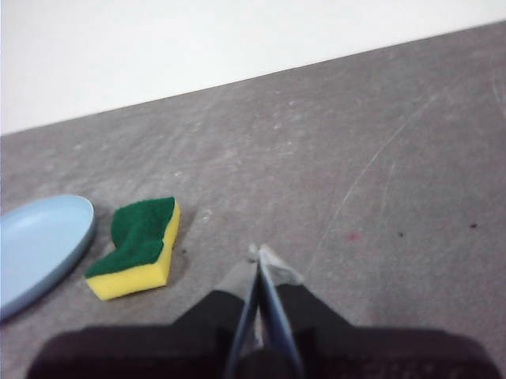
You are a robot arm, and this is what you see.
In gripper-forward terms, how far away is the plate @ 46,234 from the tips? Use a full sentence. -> The remaining forward travel before the fingers are even with the plate @ 46,234 is 27 centimetres.
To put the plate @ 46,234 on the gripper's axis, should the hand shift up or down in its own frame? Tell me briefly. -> You'd move down.
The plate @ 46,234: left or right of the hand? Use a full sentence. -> In the photo, the plate @ 46,234 is found to the left of the gripper.
